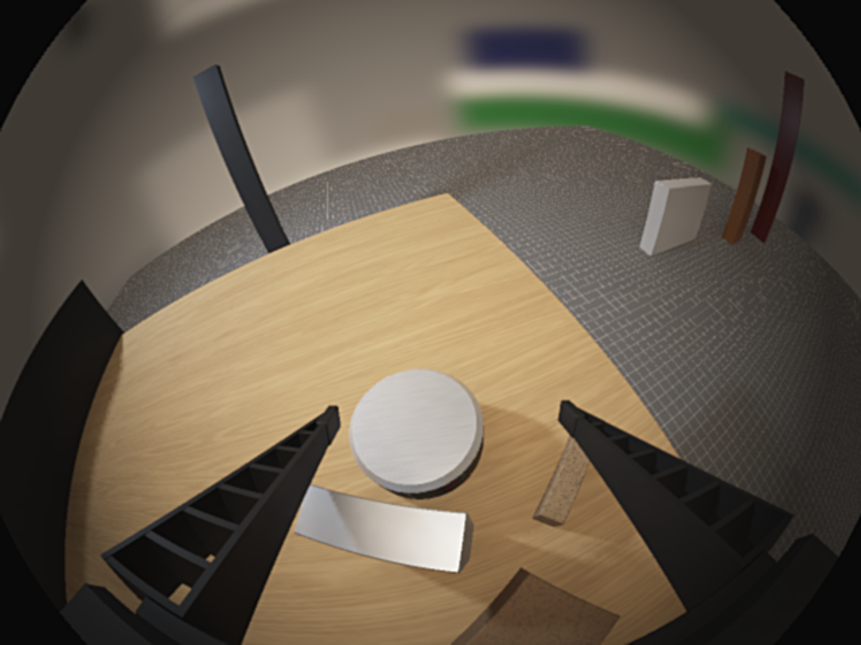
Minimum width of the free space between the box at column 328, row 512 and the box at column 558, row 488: 0.036 metres
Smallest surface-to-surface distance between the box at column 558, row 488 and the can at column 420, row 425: 0.048 metres
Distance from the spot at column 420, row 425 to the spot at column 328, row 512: 0.083 metres
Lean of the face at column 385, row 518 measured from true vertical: 90 deg
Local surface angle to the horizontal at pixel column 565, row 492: 0 deg
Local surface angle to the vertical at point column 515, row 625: 90 deg
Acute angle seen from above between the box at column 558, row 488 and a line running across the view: 57 deg
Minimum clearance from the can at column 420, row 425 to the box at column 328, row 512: 0.013 metres
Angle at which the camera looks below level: 46 deg
